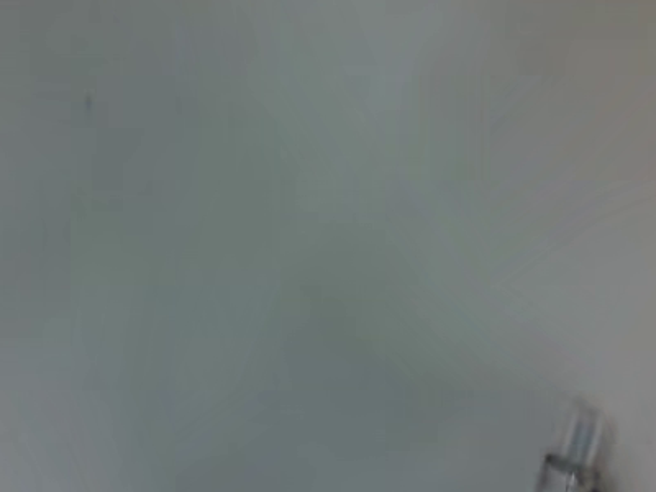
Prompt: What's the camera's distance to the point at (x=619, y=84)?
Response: approximately 21cm

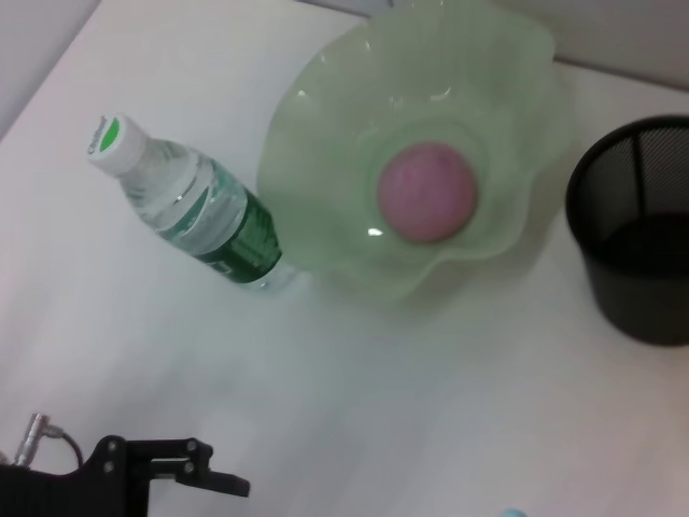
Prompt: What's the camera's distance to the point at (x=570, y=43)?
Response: approximately 44cm

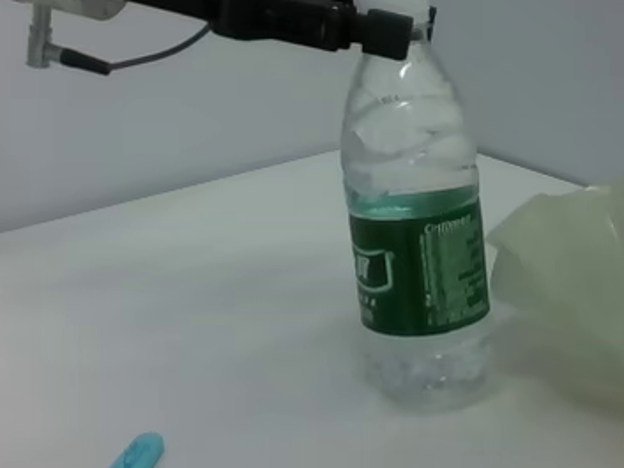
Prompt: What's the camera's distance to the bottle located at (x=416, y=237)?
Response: approximately 48cm

